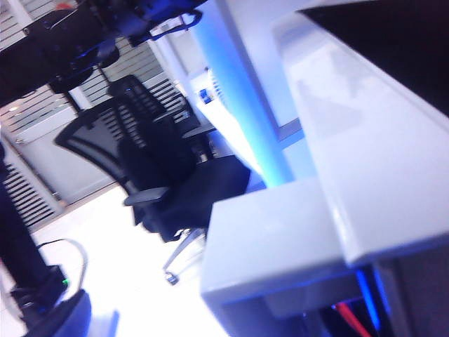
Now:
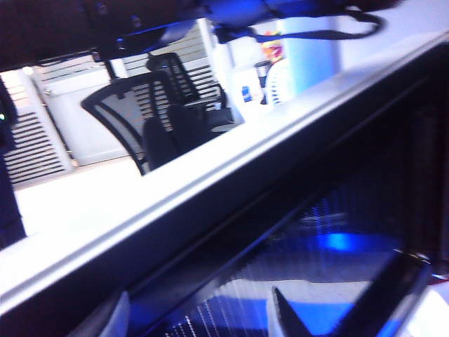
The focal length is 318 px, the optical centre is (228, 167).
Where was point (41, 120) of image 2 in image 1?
[19, 170]
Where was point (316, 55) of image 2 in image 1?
[225, 50]
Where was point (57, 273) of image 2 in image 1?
moved
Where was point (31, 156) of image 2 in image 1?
[20, 207]
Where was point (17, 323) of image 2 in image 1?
on the gripper
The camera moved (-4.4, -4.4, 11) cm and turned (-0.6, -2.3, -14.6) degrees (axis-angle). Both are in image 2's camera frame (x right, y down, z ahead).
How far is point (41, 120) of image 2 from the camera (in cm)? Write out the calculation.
Match in image 1: (19, 170)
Lens distortion: small
Without the rotation = (19, 170) rotated by (0.6, 2.3, 14.6) degrees = (43, 117)
Disparity in y = 117 - 120 = -3 px, too small to triangulate
Depth ~ 284.5 cm
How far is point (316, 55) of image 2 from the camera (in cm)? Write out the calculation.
Match in image 1: (225, 50)
Lens distortion: small
Without the rotation = (225, 50) rotated by (0.6, 2.3, 14.6) degrees = (268, 51)
Disparity in x = 268 - 316 = -48 px
Pixels from centre = 268 - 228 = 40 px
Depth = (focal length * move right - pixels from centre * move ahead) / disparity = (318 * (-4.4) - 40 * 11) / (-48) = (-1399.2 - 440) / (-48) = -1839.2 / (-48) = 38.3 cm
